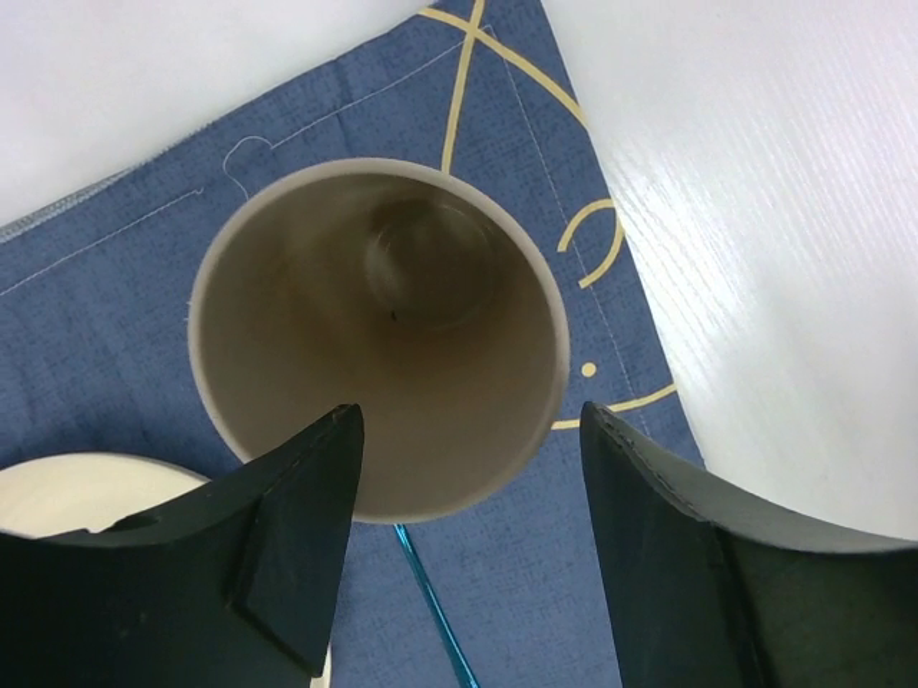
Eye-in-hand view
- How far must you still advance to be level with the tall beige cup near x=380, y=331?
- The tall beige cup near x=380, y=331: 63 millimetres.
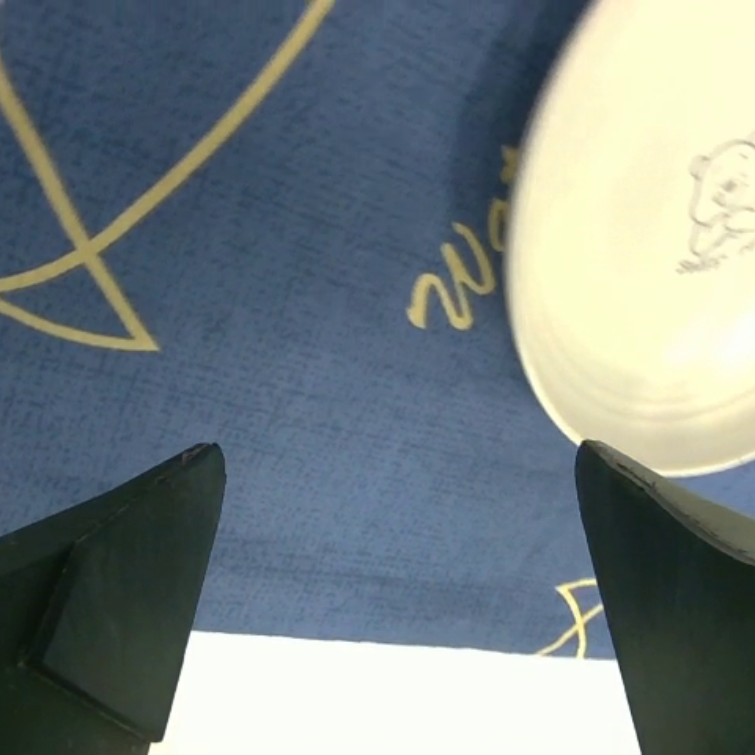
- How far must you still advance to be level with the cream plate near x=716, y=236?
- The cream plate near x=716, y=236: 98 millimetres.
